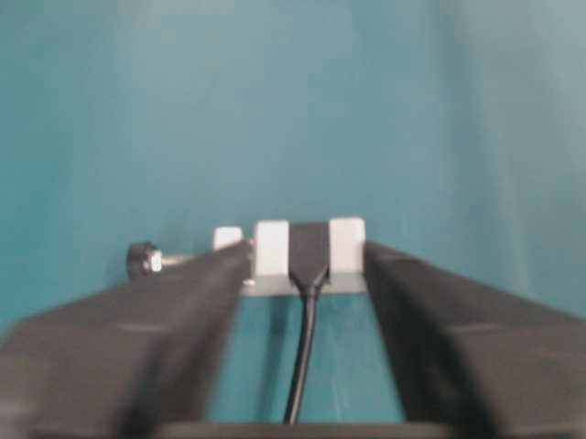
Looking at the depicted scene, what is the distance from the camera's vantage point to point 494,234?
0.834 ft

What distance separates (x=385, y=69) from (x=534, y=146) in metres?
0.086

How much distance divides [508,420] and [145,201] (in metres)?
0.225

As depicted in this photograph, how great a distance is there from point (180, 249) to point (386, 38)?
0.529 ft

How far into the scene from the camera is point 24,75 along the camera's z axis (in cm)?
33.9

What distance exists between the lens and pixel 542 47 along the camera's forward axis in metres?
0.304

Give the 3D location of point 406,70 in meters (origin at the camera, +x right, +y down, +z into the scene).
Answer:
(0.065, -0.076, 0.306)

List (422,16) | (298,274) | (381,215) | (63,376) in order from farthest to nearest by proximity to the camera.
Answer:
(422,16), (381,215), (298,274), (63,376)

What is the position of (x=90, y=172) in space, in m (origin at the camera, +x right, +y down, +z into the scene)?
(-0.098, -0.022, 0.298)

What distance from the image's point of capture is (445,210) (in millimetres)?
263

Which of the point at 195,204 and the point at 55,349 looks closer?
the point at 55,349

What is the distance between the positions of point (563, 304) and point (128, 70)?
25.2 centimetres

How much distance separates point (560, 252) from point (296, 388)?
0.128 metres

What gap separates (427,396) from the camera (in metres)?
0.117

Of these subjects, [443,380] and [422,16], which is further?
[422,16]

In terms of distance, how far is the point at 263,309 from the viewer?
250 mm

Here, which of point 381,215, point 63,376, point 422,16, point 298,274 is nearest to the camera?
point 63,376

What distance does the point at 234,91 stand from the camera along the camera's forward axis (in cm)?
31.3

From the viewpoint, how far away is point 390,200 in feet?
0.883

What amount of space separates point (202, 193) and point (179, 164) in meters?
0.022

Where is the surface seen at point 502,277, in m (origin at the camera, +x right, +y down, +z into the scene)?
(0.092, 0.026, 0.244)

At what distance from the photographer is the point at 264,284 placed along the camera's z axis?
24.0 centimetres

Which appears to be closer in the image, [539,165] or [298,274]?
[298,274]
